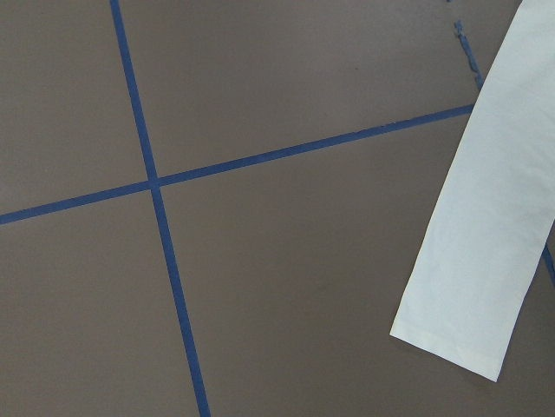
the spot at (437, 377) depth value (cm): 41.4
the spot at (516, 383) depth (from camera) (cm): 42.0
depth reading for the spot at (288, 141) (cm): 45.1
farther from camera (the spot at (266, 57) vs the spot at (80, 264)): spot at (266, 57)
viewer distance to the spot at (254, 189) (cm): 43.7
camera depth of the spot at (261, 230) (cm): 43.0
